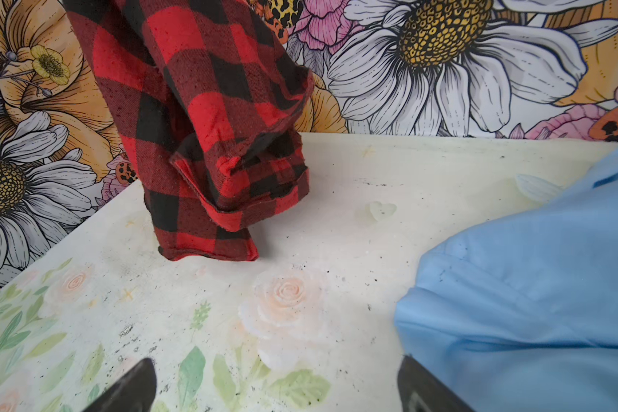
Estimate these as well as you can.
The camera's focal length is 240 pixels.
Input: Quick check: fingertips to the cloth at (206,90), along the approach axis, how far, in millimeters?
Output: 163
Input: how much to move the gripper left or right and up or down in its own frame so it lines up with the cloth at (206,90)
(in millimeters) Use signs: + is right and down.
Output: (-54, -93)
